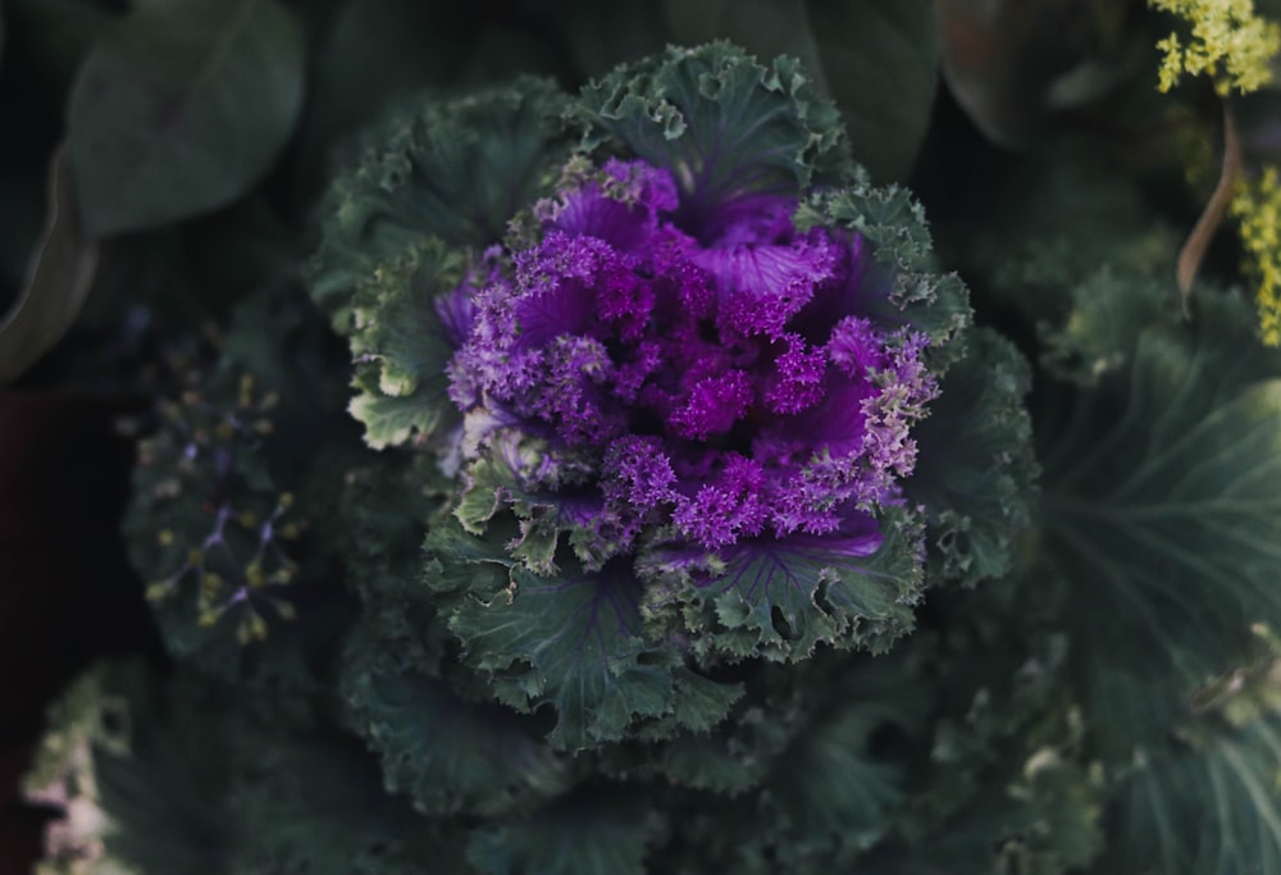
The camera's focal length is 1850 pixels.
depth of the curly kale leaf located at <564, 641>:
69 cm.
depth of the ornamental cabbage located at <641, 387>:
73 cm.
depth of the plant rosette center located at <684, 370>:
73 cm.
